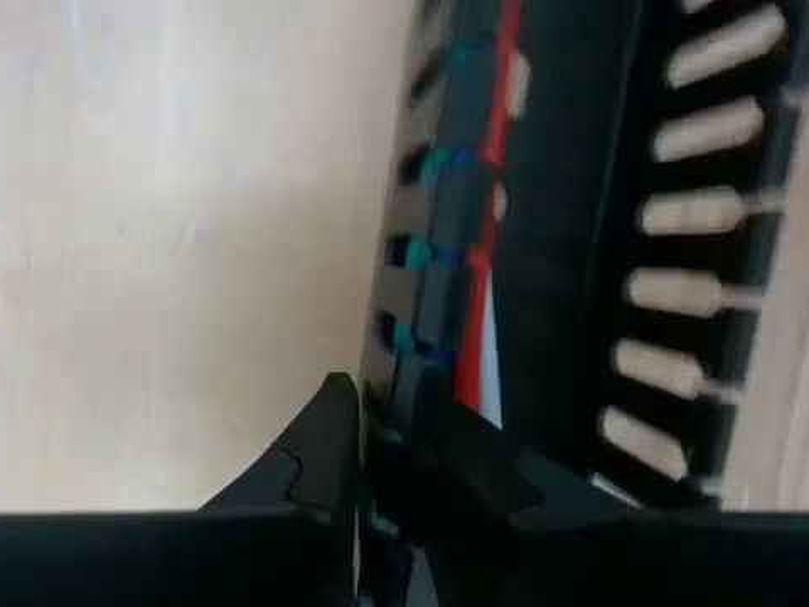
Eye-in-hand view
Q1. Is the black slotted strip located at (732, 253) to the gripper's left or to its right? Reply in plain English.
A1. My answer: right.

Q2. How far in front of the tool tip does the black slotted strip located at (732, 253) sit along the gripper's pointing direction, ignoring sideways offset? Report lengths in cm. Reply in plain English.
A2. Roughly 1.0 cm.

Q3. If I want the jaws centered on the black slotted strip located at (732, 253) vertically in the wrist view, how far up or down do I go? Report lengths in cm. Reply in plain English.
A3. Around 2.9 cm up, I think.

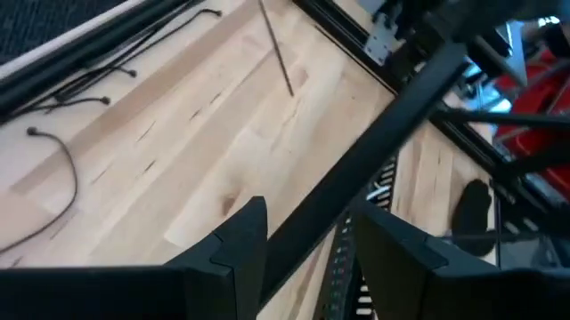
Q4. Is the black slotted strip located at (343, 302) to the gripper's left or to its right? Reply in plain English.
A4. My answer: right.

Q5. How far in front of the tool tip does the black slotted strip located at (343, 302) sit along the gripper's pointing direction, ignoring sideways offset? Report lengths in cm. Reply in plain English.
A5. Roughly 17.3 cm.

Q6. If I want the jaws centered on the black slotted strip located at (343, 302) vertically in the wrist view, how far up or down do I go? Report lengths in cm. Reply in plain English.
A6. Around 22.3 cm down, I think.

